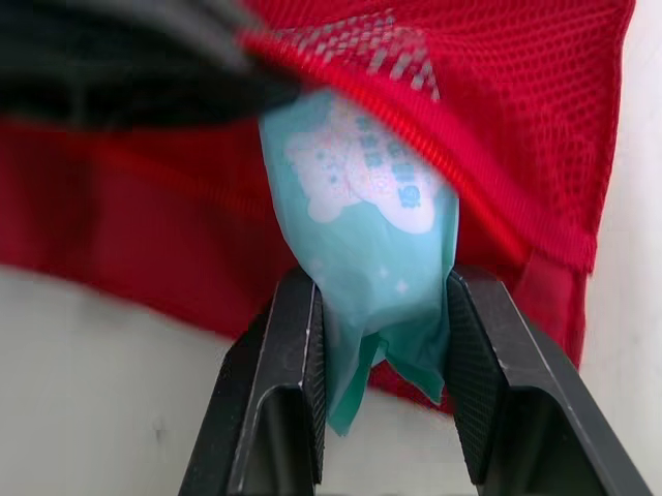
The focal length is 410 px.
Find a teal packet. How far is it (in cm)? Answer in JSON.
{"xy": [362, 196], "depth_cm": 7.4}
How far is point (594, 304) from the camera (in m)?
0.107
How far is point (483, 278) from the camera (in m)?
0.075
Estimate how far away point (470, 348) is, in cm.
6.6
